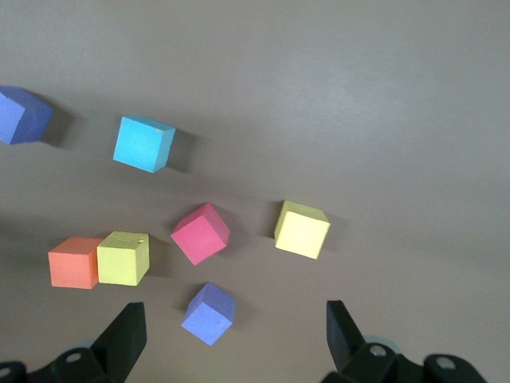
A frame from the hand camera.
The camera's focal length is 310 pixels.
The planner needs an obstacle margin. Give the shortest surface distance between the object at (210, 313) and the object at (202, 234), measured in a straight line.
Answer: 6.6 centimeters
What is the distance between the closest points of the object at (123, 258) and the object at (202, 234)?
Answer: 5.9 centimeters
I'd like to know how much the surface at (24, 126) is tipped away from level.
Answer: 89 deg
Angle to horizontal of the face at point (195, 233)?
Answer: 1 deg
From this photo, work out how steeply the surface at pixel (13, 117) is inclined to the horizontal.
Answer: 4 deg
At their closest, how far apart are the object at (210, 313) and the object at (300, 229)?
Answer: 14.0 centimeters
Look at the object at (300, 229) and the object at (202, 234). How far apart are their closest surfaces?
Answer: 7.0 centimeters
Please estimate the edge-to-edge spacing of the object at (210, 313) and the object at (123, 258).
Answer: 8.7 centimeters
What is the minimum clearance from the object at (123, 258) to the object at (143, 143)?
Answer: 12.0 centimeters
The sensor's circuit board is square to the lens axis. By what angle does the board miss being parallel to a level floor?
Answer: 15 deg
